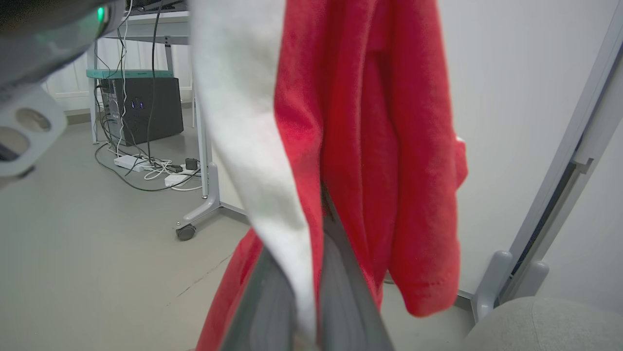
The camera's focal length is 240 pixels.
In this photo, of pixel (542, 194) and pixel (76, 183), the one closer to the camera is pixel (542, 194).
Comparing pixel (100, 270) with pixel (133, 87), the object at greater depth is pixel (133, 87).
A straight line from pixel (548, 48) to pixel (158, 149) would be 205cm long.
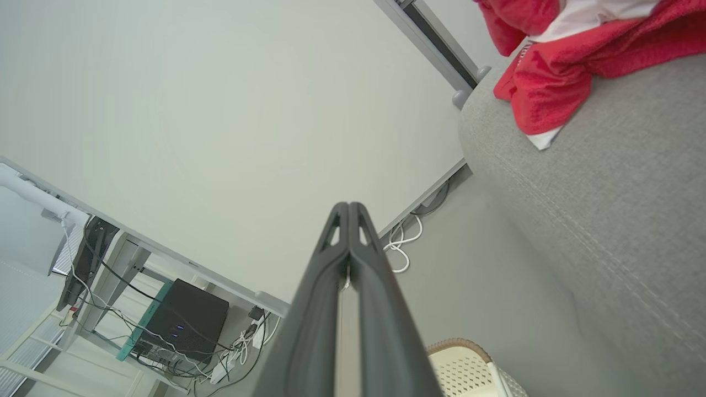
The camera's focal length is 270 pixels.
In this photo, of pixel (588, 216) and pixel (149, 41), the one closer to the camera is pixel (588, 216).
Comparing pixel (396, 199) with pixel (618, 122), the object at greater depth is pixel (396, 199).
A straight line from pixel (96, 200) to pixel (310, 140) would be 69cm long.
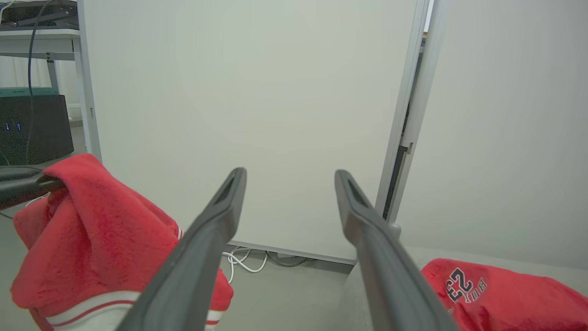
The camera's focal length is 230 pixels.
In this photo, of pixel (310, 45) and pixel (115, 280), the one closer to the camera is pixel (115, 280).
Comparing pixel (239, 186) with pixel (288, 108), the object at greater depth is pixel (288, 108).
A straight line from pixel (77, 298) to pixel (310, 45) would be 63cm long.
